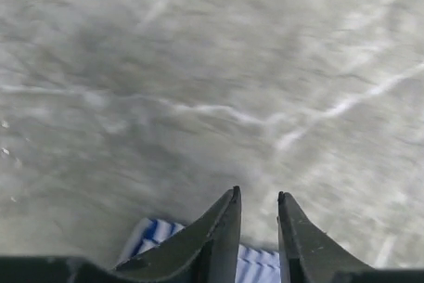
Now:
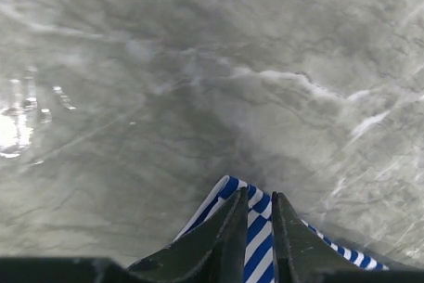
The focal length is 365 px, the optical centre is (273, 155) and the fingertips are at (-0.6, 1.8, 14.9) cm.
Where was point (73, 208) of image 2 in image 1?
[44, 238]
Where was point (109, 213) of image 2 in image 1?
[78, 240]
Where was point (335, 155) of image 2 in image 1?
[264, 168]
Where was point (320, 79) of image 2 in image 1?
[243, 108]
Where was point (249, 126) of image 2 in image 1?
[190, 152]
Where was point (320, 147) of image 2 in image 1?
[251, 163]
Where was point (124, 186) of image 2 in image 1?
[90, 214]
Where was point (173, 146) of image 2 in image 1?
[128, 174]
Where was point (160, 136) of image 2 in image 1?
[116, 168]
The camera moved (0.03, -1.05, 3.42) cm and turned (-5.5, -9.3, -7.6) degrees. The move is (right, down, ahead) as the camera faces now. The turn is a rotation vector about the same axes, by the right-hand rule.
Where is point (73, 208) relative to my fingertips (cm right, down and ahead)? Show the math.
Same point in image 1: (44, 238)
Lens distortion: small
Corrected for the turn = (44, 238) rotated by (5.5, 9.3, 7.6) degrees = (116, 172)
Shift in x = 116 - 73 = 43 px
Pixels from centre = 116 - 273 = -157 px
Depth = (focal length * move right - pixels from centre * move ahead) / shift = (365 * 0.03 - (-157) * 3.42) / 43 = (10.95 - (-536.94)) / 43 = 547.89 / 43 = 12.7 cm
Right of the camera = (x - centre x) * depth / focal length = (73 - 273) * 12.7 / 365 = -7.0 cm
Down from the camera = (y - centre y) * depth / focal length = (208 - 155) * 12.7 / 365 = 1.8 cm
Offset = (right, down, depth) - fingertips = (-7.0, 1.8, 12.7) - (-0.6, 1.8, 14.9) = (-6.4, 0.0, -2.2) cm
If I closed now, would that point be between the fingertips? no
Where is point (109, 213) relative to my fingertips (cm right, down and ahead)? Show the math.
Same point in image 1: (78, 240)
Lens distortion: small
Corrected for the turn = (78, 240) rotated by (5.5, 9.3, 7.6) degrees = (144, 179)
Shift in x = 144 - 109 = 35 px
Pixels from centre = 144 - 273 = -129 px
Depth = (focal length * move right - pixels from centre * move ahead) / shift = (365 * 0.03 - (-129) * 3.42) / 35 = (10.95 - (-441.18)) / 35 = 452.13 / 35 = 12.9 cm
Right of the camera = (x - centre x) * depth / focal length = (109 - 273) * 12.9 / 365 = -5.8 cm
Down from the camera = (y - centre y) * depth / focal length = (213 - 155) * 12.9 / 365 = 2.0 cm
Offset = (right, down, depth) - fingertips = (-5.8, 2.0, 12.9) - (-0.6, 1.8, 14.9) = (-5.2, 0.2, -2.0) cm
If I closed now, would that point be between the fingertips? no
